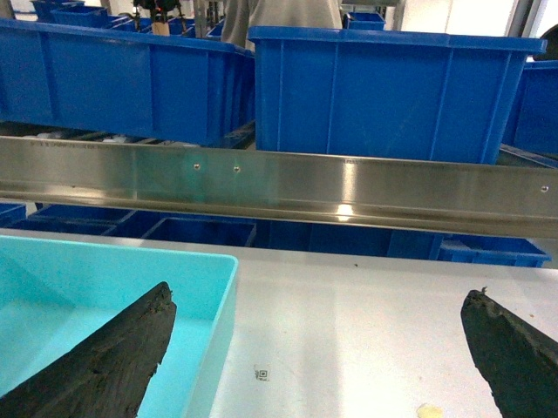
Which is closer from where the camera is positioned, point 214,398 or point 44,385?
point 44,385

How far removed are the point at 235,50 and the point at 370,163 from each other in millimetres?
307

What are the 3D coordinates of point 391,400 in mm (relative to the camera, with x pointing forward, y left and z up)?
(357, -109, -189)

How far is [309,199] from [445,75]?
0.230m

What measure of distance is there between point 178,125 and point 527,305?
62.8cm

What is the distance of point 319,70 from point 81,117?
0.466m

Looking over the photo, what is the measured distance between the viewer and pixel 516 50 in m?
0.401

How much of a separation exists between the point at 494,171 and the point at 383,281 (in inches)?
8.40

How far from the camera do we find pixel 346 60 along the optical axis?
425 millimetres

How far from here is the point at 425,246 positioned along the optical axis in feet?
2.851

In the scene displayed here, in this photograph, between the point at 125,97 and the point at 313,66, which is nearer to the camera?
the point at 313,66

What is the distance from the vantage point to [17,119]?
2.139 ft

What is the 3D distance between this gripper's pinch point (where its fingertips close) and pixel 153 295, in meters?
0.044

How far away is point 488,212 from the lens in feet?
1.481

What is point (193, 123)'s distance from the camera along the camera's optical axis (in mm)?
617

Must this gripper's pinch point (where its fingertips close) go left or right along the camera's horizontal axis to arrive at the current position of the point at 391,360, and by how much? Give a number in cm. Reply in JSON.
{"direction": "right", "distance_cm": 11.3}

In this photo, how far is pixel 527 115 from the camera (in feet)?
2.294

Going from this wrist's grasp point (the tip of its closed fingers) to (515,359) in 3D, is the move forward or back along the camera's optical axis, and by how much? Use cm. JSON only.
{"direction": "back", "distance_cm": 2.3}

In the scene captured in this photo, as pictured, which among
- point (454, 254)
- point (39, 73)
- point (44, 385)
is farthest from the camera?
point (454, 254)

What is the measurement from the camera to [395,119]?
452 mm

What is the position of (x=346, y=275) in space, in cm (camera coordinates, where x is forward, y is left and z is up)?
(53.0, -9.4, -8.9)

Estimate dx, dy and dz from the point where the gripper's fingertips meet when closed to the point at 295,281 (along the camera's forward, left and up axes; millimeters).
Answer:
(411, -6, -72)

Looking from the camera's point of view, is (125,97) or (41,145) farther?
(125,97)

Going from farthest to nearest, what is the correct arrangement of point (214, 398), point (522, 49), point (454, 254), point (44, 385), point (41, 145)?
point (454, 254), point (41, 145), point (522, 49), point (214, 398), point (44, 385)

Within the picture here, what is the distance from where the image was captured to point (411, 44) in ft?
1.346

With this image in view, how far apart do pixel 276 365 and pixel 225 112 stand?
1.410 feet

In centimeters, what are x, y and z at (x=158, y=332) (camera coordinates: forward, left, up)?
(8.9, 3.2, -3.0)
